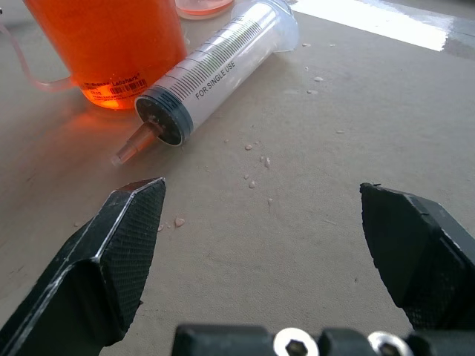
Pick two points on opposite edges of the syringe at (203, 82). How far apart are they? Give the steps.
True size ≈ 3.9 cm
Edges: (184, 59), (221, 103)
Size in pixels = √((221 − 184)² + (103 − 59)²) = 57 px
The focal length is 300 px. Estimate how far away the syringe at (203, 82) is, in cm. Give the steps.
Depth = focal length × true size ÷ size in pixels = 300 × 3.9 ÷ 57 = 20.5 cm
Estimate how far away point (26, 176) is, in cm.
19.9
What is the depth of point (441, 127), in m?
0.19
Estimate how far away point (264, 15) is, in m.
0.23
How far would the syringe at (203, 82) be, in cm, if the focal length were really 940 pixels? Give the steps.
Depth = focal length × true size ÷ size in pixels = 940 × 3.9 ÷ 57 = 64.3 cm
